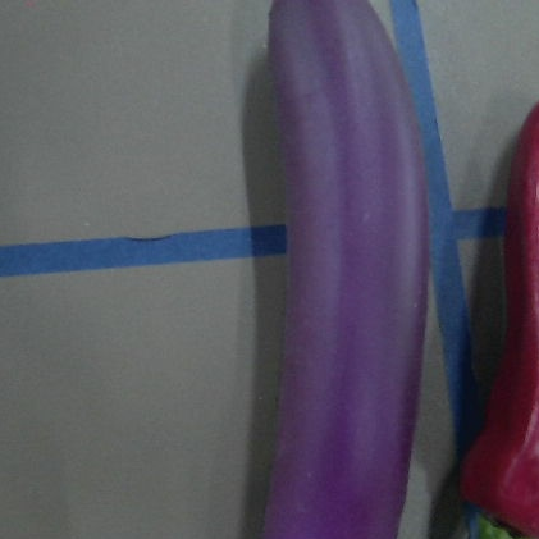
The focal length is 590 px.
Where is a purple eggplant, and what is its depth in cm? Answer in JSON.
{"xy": [351, 146], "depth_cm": 16.6}
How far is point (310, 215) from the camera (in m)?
0.17
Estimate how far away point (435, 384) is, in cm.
19.3
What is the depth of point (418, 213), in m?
0.17
